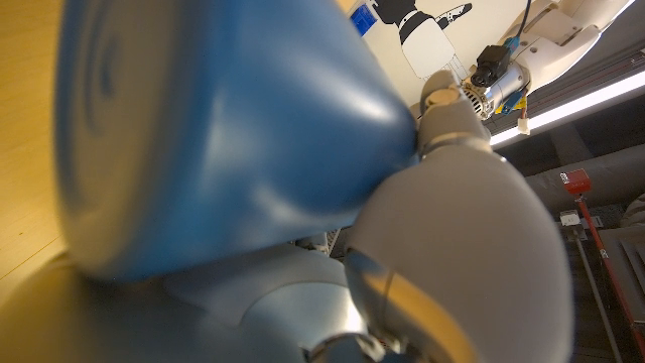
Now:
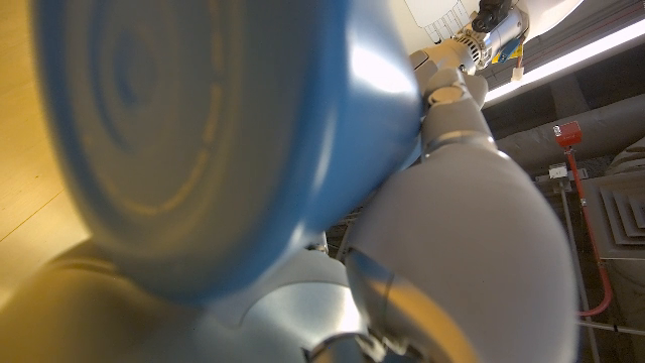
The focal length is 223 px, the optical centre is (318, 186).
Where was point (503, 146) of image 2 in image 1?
hidden
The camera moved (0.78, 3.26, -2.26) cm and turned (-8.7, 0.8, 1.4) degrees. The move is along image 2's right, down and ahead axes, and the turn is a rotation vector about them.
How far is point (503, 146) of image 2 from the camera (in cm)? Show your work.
Match in image 1: hidden, so can't triangulate
Estimated depth: about 251.9 cm
